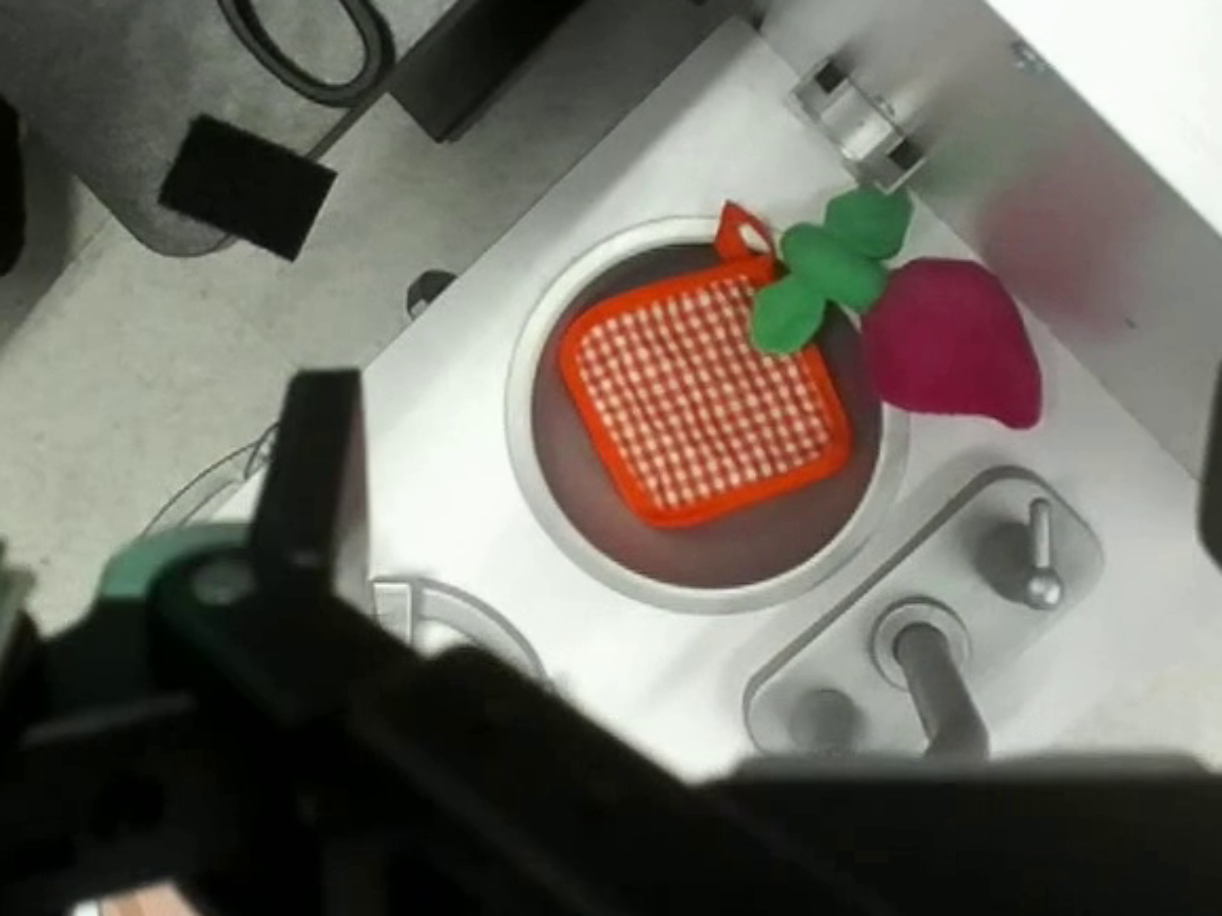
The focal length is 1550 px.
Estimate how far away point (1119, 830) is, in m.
0.091
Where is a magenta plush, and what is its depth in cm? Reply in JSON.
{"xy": [950, 342], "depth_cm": 59.1}
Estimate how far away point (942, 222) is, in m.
0.617
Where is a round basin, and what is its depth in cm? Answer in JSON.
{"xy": [720, 562], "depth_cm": 63.5}
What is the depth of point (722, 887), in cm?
7.6
